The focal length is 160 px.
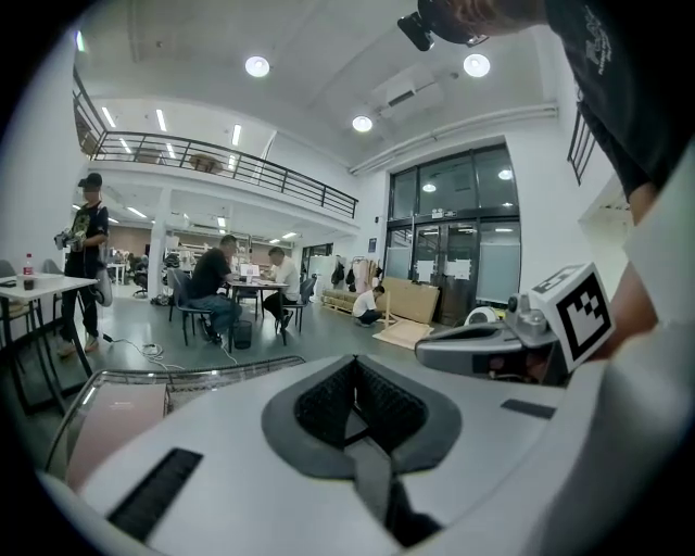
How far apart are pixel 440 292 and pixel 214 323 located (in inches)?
166.72

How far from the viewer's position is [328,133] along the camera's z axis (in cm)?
421.6

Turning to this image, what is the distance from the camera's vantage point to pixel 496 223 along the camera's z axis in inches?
107.83

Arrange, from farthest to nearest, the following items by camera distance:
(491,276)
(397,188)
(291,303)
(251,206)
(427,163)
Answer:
(397,188), (427,163), (251,206), (491,276), (291,303)

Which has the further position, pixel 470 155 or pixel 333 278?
pixel 333 278

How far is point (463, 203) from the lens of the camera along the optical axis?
3.282 metres

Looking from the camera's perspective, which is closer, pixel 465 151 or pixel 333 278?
pixel 465 151

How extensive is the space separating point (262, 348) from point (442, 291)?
375.2 cm

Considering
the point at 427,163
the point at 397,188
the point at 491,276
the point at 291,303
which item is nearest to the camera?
the point at 291,303

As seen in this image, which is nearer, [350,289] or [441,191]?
[441,191]

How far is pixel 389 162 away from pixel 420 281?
3801 mm

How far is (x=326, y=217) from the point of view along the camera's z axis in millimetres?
4578

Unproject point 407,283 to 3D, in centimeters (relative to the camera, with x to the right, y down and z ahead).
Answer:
(141.8, 16.2, 393.8)

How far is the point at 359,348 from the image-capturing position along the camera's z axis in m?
2.062

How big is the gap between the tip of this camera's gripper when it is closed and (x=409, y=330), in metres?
2.993

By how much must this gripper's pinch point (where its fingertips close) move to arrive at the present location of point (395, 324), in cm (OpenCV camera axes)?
(89.4, 87.9, 302.8)

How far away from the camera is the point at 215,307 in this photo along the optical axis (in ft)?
4.690

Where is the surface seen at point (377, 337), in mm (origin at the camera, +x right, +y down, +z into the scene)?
(415, 928, 2439)

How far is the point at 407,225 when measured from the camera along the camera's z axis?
4.332m

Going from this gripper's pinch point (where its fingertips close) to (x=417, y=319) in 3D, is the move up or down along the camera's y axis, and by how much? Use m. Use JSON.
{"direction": "down", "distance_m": 0.919}

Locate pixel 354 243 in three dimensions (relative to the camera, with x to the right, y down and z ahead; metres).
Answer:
(0.137, -1.145, 5.486)

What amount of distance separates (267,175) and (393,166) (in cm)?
361.2

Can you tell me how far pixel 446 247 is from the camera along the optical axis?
3.566 m

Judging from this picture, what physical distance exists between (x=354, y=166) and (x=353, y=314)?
505.4 centimetres

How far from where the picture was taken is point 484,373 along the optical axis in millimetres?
102

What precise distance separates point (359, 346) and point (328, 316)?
1513mm

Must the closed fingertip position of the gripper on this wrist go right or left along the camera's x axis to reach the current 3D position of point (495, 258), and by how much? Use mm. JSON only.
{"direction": "right", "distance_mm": 3025}
